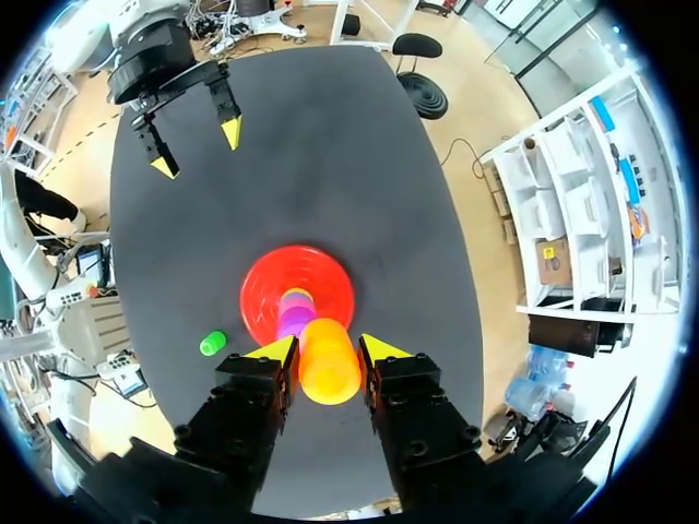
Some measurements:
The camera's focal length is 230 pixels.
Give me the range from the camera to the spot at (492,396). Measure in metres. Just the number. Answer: 1.170
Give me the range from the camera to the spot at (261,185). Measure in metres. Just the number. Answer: 0.346
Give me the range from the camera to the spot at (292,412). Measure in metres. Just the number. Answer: 0.321
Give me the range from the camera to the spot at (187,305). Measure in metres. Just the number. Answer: 0.315
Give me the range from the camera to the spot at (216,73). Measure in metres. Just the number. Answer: 0.158
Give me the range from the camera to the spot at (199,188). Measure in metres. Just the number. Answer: 0.330
